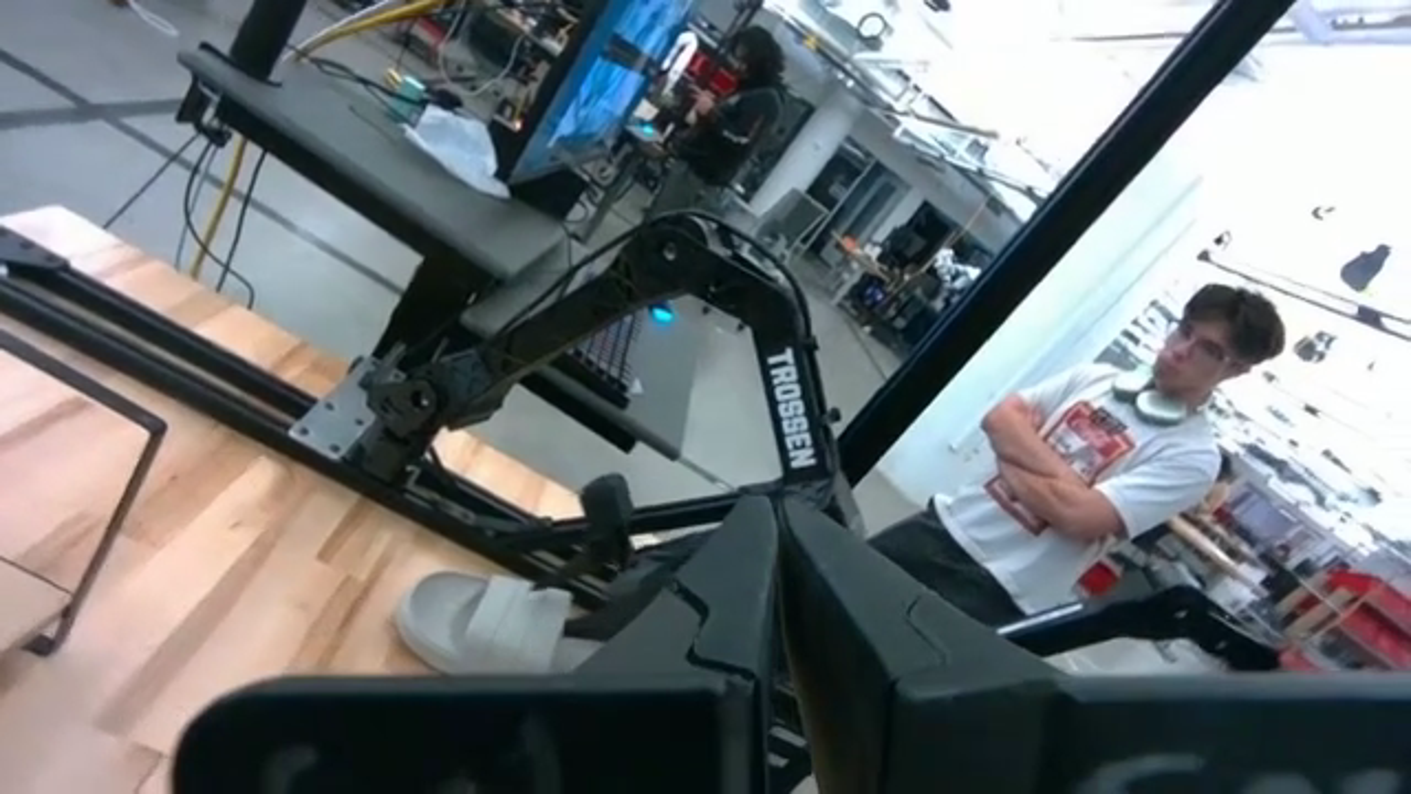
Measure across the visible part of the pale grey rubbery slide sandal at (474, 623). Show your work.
Physical size ≈ 13.5 cm
Edge pixels: (395, 623), (563, 623)
Apparent size = 563 - 395 = 168 px
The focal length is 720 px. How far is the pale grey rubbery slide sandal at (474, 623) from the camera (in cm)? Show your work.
Depth = focal length · physical size / apparent size = 720 · 13.5 / 168 = 57.9 cm
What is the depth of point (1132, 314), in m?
3.747
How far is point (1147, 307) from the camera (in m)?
3.731
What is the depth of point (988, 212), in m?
4.925
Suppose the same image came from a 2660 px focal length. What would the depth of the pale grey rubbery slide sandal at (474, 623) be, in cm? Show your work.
Depth = focal length · physical size / apparent size = 2660 · 13.5 / 168 = 213.8 cm
